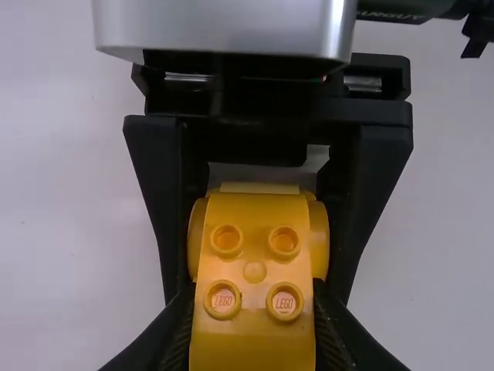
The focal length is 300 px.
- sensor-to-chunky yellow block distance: 3.5 inches
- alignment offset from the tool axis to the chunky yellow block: 0.0 inches to the right, 0.8 inches up
